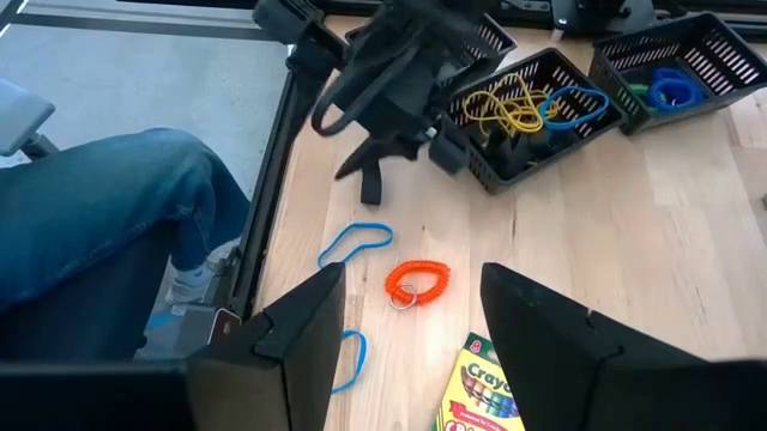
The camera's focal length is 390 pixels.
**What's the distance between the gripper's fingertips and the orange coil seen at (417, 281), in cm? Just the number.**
25.1

